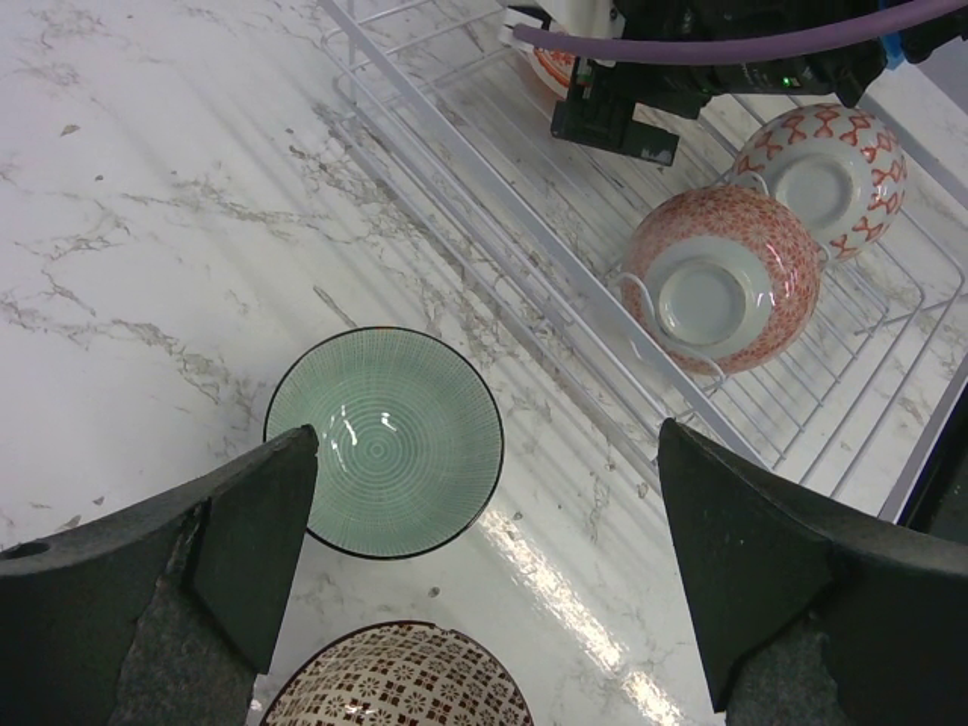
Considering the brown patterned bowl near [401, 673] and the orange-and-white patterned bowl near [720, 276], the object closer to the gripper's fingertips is the brown patterned bowl.
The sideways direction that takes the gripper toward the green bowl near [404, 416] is left.
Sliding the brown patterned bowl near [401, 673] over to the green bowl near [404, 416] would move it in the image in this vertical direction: up.
